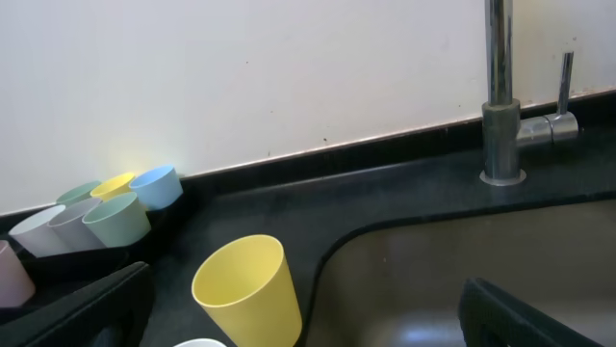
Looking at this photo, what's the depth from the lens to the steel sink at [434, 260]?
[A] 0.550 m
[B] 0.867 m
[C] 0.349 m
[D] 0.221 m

[C] 0.349 m

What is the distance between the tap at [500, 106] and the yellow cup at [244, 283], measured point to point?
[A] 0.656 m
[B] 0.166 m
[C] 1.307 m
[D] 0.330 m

[D] 0.330 m

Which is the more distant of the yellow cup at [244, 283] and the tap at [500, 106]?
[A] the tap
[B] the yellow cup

[A] the tap

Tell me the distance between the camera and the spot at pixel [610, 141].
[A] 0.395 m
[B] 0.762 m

[A] 0.395 m

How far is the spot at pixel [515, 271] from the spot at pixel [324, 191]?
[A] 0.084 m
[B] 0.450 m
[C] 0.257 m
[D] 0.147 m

[C] 0.257 m

